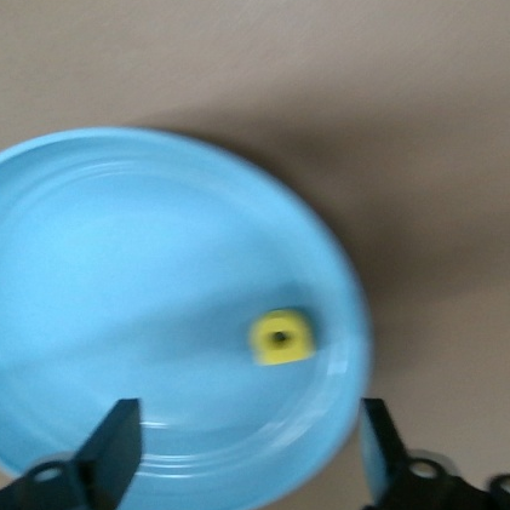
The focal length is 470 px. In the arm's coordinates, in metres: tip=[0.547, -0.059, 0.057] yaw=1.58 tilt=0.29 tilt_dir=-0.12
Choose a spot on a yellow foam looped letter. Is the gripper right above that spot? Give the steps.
Yellow foam looped letter: pixel (282, 338)
Spot straight below the gripper: (263, 329)
Offset right in the picture ≈ 0.009 m
Offset up in the picture ≈ -0.006 m
Picture right, in the arm's axes = (cos(yaw), sin(yaw)) = (cos(1.58), sin(1.58)) = (-0.009, 1.000)
Picture up, in the arm's axes = (-sin(yaw), cos(yaw)) = (-1.000, -0.009)
Move = offset right × picture right + offset up × picture up = 0.009 × (-0.009, 1.000) + (-0.006) × (-1.000, -0.009) = (0.006, 0.009) m
New position = tip + move = (0.547, -0.059) + (0.006, 0.009) = (0.553, -0.050) m
Distance to move = √(0.006² + 0.009²) = 0.011 m
Lined up (within 0.02 m)? 0.011 < 0.02, so yes
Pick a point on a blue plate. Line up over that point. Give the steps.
Blue plate: pixel (34, 257)
Spot straight below the gripper: (263, 329)
Offset right in the picture ≈ -0.106 m
Offset up in the picture ≈ 0.033 m
Picture right, in the arm's axes = (cos(yaw), sin(yaw)) = (cos(1.58), sin(1.58)) = (-0.009, 1.000)
Picture up, in the arm's axes = (-sin(yaw), cos(yaw)) = (-1.000, -0.009)
Move = offset right × picture right + offset up × picture up = -0.106 × (-0.009, 1.000) + 0.033 × (-1.000, -0.009) = (-0.032, -0.106) m
New position = tip + move = (0.547, -0.059) + (-0.032, -0.106) = (0.515, -0.165) m
Distance to move = √((-0.032)² + (-0.106)²) = 0.111 m
Lined up before the move (within 0.02 m)? 0.111 ≥ 0.02, so no
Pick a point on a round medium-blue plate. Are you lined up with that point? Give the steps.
Round medium-blue plate: pixel (34, 282)
Spot straight below the gripper: (263, 329)
Offset right in the picture ≈ -0.108 m
Offset up in the picture ≈ 0.021 m
Picture right, in the arm's axes = (cos(yaw), sin(yaw)) = (cos(1.58), sin(1.58)) = (-0.009, 1.000)
Picture up, in the arm's axes = (-sin(yaw), cos(yaw)) = (-1.000, -0.009)
Move = offset right × picture right + offset up × picture up = -0.108 × (-0.009, 1.000) + 0.021 × (-1.000, -0.009) = (-0.020, -0.108) m
New position = tip + move = (0.547, -0.059) + (-0.020, -0.108) = (0.527, -0.167) m
Distance to move = √((-0.020)² + (-0.108)²) = 0.110 m
Lined up (within 0.02 m)? 0.110 ≥ 0.02, so no
